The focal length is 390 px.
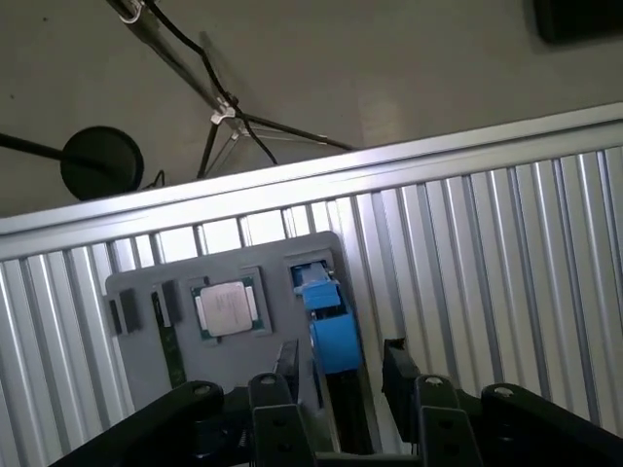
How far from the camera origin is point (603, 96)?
1.139 m

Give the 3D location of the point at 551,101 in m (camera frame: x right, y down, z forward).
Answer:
(0.719, -0.411, 1.140)

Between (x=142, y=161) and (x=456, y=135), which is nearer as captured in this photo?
(x=456, y=135)

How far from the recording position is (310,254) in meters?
0.325

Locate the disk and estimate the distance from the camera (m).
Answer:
[331,331], 0.181 m

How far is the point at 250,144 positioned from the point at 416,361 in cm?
90.0

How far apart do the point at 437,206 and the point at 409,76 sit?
3.097ft

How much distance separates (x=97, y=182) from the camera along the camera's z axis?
45.27 inches

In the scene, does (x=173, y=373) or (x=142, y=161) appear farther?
(x=142, y=161)

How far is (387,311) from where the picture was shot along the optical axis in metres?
0.339

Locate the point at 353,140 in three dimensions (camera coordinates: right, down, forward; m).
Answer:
(0.128, -0.293, 1.149)

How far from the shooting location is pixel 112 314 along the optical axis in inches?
12.29

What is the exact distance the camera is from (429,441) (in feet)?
0.273

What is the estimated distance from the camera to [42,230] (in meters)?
0.338

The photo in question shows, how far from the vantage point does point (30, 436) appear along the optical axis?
34.8 cm

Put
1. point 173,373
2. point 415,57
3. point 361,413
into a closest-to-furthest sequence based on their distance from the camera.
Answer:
1. point 361,413
2. point 173,373
3. point 415,57

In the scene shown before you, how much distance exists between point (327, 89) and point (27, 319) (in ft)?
3.284

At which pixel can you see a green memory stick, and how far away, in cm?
(170, 354), 31.8 cm

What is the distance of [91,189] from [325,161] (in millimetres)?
1061
